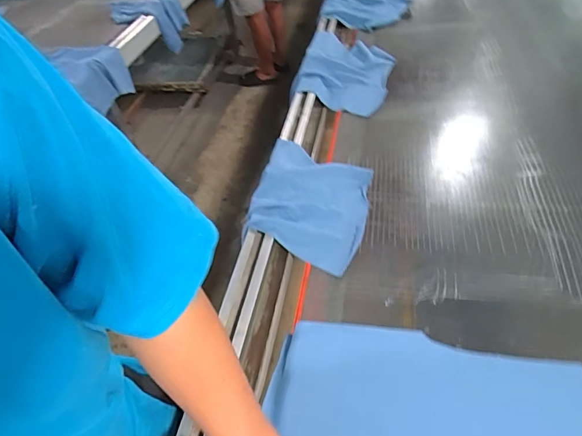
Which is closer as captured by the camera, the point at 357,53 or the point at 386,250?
the point at 386,250

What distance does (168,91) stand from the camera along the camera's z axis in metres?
2.605

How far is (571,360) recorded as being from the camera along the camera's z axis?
1.700ft

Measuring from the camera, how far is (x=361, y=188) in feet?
2.592

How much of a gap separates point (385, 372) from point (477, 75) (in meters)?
0.882

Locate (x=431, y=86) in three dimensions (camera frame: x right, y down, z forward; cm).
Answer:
(39.5, -36.9, 107.0)

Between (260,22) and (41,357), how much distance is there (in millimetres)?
2651

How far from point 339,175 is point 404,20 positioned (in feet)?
3.120

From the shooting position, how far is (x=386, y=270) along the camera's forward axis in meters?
0.649

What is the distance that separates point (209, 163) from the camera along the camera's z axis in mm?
2367

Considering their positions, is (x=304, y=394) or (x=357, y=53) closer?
(x=304, y=394)

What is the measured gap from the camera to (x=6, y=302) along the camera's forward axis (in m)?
0.208

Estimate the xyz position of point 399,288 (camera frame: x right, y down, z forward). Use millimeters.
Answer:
(176, 114, 626)

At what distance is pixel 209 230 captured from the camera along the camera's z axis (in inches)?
14.13

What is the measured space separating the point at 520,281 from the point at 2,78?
0.680 metres

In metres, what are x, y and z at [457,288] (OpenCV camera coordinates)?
(0.267, 0.113, 0.617)

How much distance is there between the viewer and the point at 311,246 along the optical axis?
692mm

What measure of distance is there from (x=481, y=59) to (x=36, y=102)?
1181 mm

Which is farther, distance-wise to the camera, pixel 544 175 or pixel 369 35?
pixel 369 35

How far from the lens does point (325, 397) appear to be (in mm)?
532

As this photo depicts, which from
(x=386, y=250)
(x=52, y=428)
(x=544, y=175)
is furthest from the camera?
(x=544, y=175)

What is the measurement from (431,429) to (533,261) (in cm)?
32.8

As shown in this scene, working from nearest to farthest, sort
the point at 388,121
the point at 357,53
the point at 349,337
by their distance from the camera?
the point at 349,337 < the point at 388,121 < the point at 357,53
